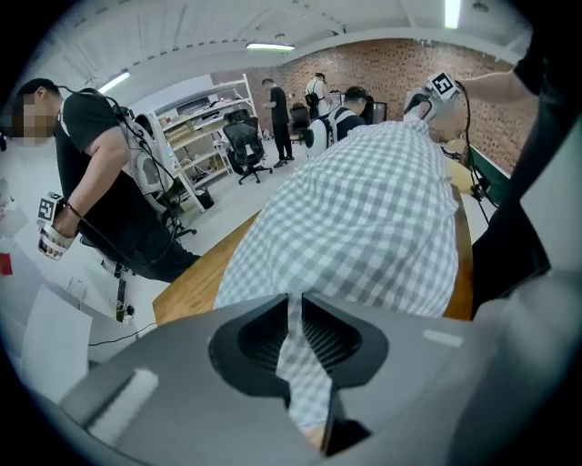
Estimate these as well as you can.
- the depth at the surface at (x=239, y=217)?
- 1.66m
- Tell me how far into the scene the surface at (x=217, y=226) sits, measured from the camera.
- 1.62m
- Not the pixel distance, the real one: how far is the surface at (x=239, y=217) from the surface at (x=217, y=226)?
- 0.30m
